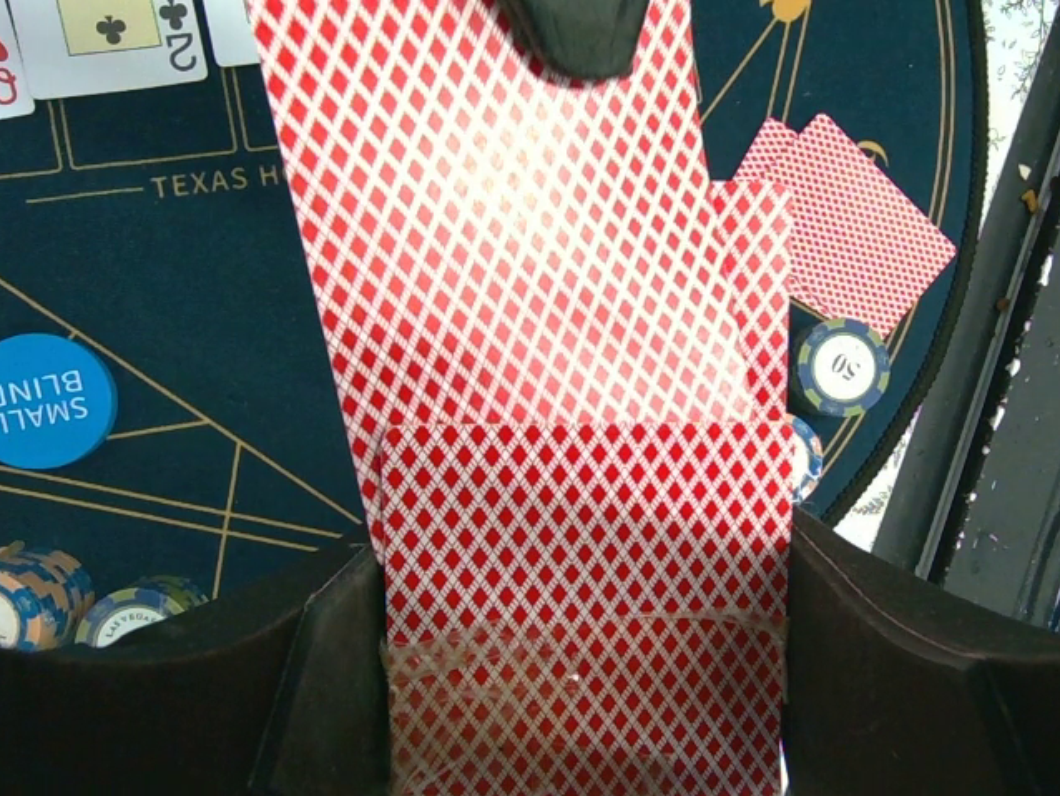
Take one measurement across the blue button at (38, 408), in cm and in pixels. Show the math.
Actual size ≈ 5.0 cm
Opposite edges: (38, 334), (38, 469)
Size in pixels = 469 − 334 = 135 px
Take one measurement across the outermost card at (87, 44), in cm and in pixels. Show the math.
Actual size ≈ 6.3 cm
Opposite edges: (23, 51), (200, 33)
Size in pixels = √((200 − 23)² + (51 − 33)²) = 178 px
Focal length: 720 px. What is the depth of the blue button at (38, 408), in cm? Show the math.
Distance = focal length × actual size / size in pixels = 720 × 5.0 / 135 = 26.7 cm
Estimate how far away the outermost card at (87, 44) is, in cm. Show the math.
Distance = focal length × actual size / size in pixels = 720 × 6.3 / 178 = 25.5 cm
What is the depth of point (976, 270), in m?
0.333
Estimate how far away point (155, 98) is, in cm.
27.1
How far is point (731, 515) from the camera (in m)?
0.110
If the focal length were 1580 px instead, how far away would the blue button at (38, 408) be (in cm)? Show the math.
Distance = focal length × actual size / size in pixels = 1580 × 5.0 / 135 = 58.5 cm
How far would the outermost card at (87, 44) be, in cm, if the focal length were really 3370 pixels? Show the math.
Distance = focal length × actual size / size in pixels = 3370 × 6.3 / 178 = 119.3 cm
